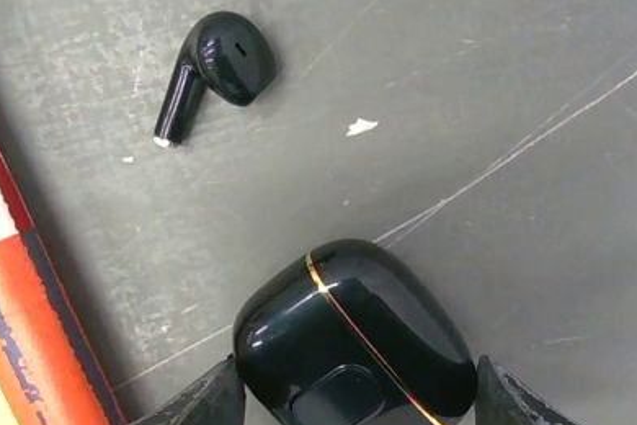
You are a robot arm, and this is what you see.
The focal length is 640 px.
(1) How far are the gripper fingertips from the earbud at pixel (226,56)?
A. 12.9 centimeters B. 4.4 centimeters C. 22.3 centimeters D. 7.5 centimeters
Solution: D.
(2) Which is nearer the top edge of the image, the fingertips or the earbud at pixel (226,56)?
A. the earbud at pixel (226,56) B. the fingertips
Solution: A.
